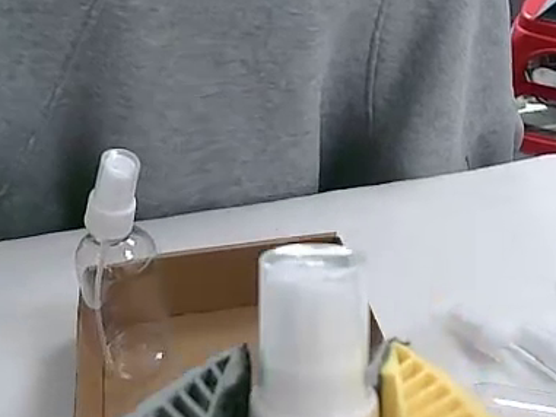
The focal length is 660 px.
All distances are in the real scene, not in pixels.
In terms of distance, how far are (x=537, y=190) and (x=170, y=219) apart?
286 millimetres

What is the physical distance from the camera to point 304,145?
20.09 inches

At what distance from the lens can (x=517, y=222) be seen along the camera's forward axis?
48.4 centimetres

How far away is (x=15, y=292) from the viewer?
45.6 centimetres

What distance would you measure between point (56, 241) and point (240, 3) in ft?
0.707

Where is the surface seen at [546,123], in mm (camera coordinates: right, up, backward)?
(580, 184, -1412)

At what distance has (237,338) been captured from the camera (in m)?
0.410

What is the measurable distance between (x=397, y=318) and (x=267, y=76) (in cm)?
19.6

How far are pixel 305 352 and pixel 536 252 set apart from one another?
0.387 m

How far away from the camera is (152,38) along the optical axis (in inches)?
17.82

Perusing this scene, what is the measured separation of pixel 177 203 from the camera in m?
0.507

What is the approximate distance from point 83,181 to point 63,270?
0.070m

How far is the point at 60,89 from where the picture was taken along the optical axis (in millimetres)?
463

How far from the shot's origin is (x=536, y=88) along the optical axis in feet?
4.767

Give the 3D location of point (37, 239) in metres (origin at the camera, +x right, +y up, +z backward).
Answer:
(-0.176, -0.023, -0.491)

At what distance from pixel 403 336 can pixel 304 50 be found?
0.704ft

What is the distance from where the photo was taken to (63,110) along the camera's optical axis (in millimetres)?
470

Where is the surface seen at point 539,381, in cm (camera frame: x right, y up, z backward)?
(15.1, -10.0, -37.4)
